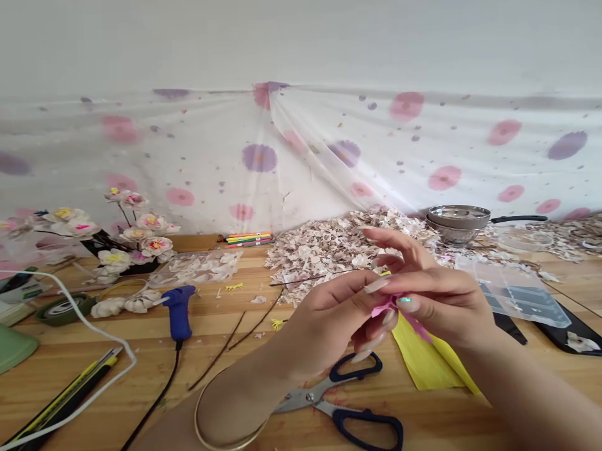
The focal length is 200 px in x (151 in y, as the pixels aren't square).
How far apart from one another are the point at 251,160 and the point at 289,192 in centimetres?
14.6

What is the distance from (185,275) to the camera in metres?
0.528

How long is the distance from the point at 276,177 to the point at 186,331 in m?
0.489

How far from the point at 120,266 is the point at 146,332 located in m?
0.194

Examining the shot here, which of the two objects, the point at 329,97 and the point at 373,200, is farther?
the point at 373,200

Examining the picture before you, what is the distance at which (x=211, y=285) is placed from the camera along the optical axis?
48.5 centimetres

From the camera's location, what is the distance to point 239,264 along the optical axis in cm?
55.4

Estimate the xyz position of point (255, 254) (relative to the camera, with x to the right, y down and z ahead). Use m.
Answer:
(-0.130, 0.115, 0.597)

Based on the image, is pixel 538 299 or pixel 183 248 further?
pixel 183 248

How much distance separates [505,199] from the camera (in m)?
0.583

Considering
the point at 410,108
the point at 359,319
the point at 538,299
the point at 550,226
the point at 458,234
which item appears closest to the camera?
the point at 359,319

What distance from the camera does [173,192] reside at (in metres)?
0.619

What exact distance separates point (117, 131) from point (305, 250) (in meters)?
0.575

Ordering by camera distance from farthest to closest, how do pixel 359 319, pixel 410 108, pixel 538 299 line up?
1. pixel 410 108
2. pixel 538 299
3. pixel 359 319

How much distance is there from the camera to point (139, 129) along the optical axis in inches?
19.62

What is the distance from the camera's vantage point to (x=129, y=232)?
19.35 inches

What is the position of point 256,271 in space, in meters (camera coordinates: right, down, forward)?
(-0.111, 0.158, 0.521)

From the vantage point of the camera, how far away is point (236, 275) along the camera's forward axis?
0.511 metres

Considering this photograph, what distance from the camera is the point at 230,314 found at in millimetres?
409

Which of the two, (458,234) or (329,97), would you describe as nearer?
(329,97)

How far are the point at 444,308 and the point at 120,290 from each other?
0.684 metres

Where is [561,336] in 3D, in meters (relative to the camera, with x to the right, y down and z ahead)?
(0.430, 0.243, 0.278)

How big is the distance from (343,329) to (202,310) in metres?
0.417
